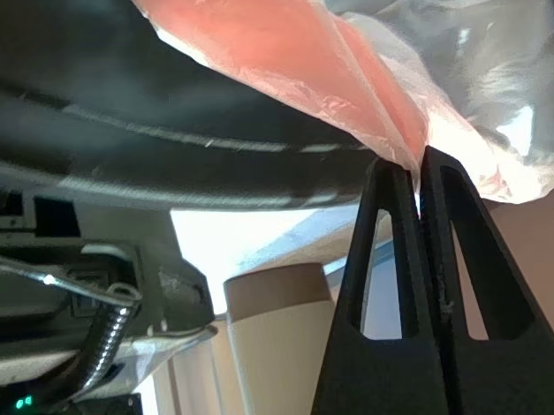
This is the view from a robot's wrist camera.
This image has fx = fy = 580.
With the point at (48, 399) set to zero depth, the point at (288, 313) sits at 96 cm.
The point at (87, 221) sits 50 cm from the camera.
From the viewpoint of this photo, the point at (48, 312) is 41 cm away.
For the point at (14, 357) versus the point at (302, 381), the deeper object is the point at (302, 381).
